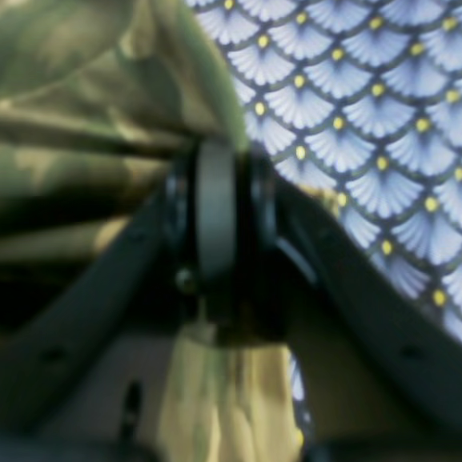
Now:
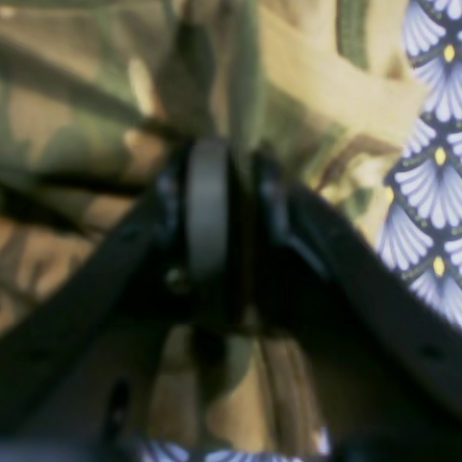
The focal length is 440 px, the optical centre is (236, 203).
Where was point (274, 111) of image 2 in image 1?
out of view
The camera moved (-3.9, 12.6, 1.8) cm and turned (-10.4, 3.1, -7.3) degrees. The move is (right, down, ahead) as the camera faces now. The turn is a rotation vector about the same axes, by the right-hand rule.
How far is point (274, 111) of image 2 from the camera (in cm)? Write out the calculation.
Match in image 1: out of view, so can't triangulate
Depth by eye ~ 12.4 cm
